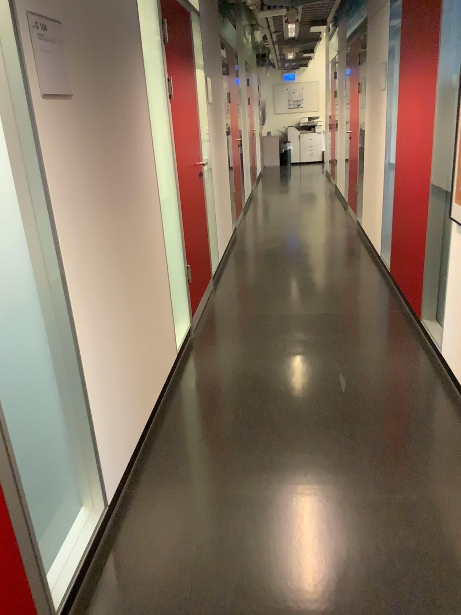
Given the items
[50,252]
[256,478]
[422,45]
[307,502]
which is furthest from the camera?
[422,45]

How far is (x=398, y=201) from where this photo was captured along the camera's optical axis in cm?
372

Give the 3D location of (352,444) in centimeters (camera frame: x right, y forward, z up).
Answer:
(55, 226, -64)

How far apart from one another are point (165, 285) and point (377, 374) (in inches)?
49.9

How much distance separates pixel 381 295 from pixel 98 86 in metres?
2.76

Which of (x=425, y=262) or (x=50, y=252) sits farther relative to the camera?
(x=425, y=262)

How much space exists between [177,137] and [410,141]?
1548 mm

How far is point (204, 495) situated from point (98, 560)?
46cm

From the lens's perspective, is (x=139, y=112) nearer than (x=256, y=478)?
No

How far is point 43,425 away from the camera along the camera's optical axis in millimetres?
1603

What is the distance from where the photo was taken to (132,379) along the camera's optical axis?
2.21 m

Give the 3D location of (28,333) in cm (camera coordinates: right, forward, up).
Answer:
(-60, 154, -10)

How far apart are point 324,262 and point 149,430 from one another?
298cm

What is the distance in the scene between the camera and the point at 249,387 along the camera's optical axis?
2805mm

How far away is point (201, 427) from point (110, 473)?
0.59 meters

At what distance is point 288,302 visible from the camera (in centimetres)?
398

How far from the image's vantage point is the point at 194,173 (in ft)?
12.5

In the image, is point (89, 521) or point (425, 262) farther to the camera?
point (425, 262)

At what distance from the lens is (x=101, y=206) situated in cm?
188

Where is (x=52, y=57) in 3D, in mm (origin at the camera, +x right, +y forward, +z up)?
(-522, 1510, 718)

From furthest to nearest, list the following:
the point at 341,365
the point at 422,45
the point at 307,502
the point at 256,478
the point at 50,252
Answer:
the point at 422,45, the point at 341,365, the point at 256,478, the point at 307,502, the point at 50,252

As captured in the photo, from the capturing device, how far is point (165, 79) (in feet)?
9.69

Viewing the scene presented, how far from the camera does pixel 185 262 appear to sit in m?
3.56
